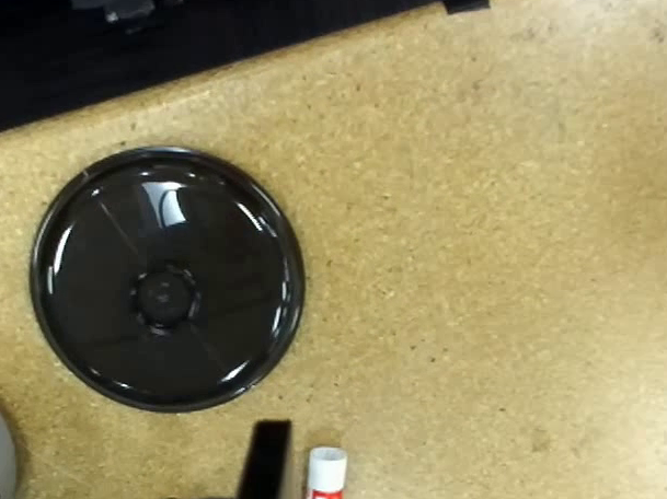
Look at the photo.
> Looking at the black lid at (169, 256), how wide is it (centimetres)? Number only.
12.1
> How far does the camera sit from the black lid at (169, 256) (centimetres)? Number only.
35.9
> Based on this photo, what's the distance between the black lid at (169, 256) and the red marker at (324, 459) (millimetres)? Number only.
122
